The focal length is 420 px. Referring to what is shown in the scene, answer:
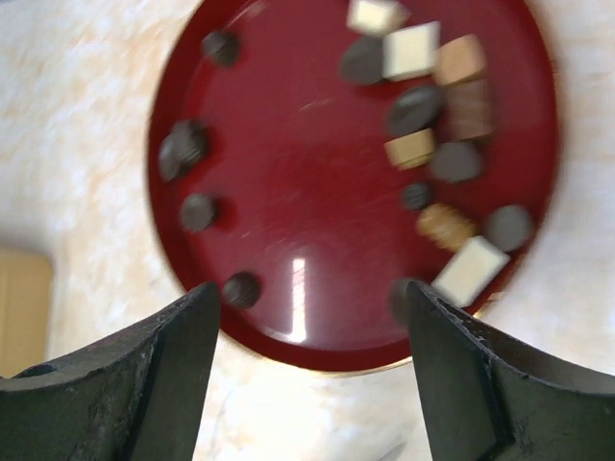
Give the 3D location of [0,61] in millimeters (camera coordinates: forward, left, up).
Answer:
(510, 368, 203)

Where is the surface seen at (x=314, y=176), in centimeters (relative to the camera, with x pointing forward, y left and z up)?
(29.8, -0.6, 3.9)

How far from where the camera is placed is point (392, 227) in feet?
0.885

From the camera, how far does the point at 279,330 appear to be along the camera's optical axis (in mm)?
308

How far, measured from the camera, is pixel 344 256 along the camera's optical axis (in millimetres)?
285

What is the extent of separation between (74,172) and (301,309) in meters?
0.296

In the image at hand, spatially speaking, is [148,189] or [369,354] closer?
[369,354]

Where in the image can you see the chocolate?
(469, 109)

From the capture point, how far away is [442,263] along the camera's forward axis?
0.253m

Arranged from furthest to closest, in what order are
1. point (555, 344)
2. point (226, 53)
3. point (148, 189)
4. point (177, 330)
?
point (148, 189) > point (226, 53) > point (555, 344) > point (177, 330)

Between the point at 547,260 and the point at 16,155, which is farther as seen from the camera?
the point at 16,155

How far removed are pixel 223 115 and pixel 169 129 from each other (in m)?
0.050

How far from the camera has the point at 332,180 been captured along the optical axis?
0.956 feet

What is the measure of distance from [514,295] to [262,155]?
0.654 feet

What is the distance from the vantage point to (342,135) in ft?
0.948

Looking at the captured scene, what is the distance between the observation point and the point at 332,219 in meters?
0.290

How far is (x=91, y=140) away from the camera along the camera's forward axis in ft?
1.388

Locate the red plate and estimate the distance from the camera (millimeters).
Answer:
(301, 144), 304 millimeters

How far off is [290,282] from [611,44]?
0.241m
